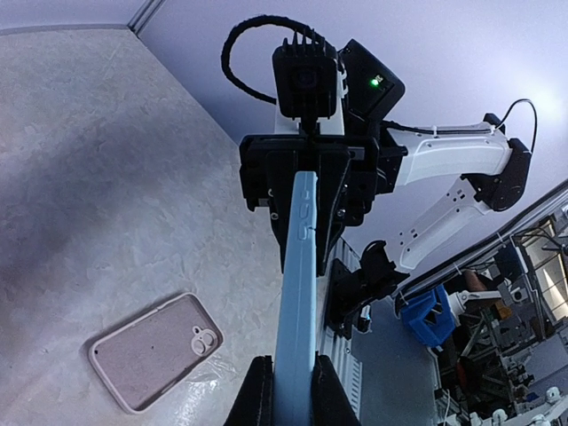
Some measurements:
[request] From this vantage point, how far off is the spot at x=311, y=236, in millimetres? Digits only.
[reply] 126
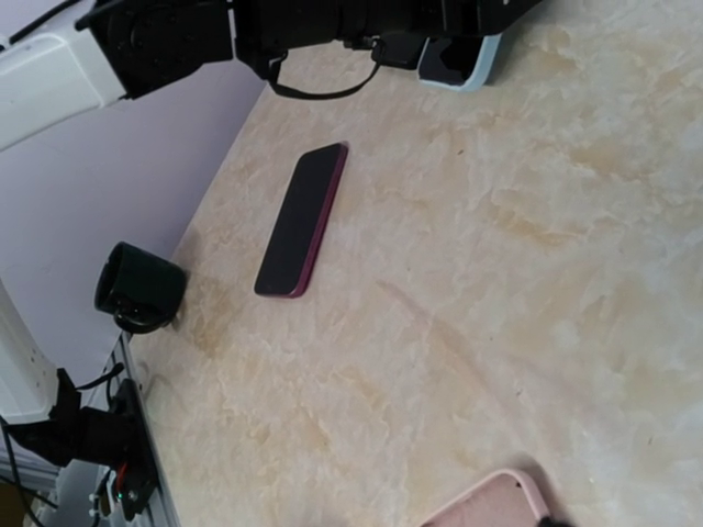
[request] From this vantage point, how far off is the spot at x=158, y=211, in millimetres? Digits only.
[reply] 760
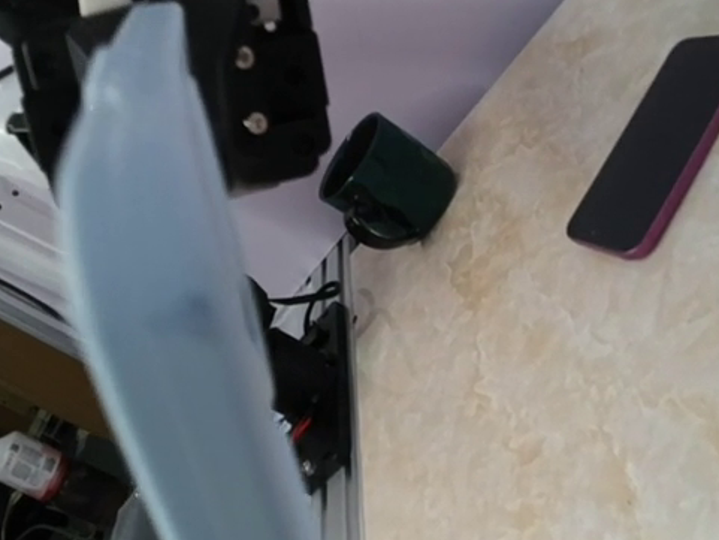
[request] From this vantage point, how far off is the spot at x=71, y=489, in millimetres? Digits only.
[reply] 1001
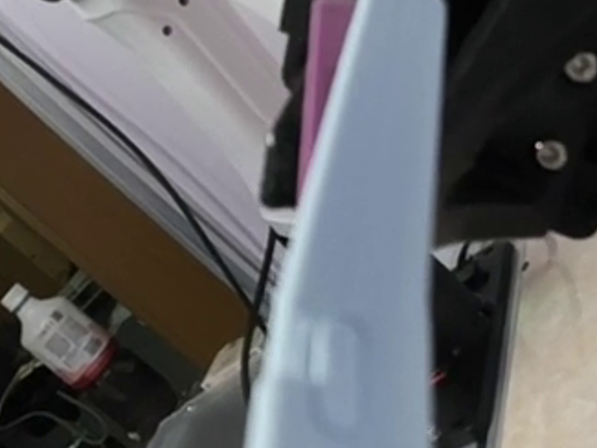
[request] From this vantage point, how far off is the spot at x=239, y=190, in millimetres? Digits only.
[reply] 871
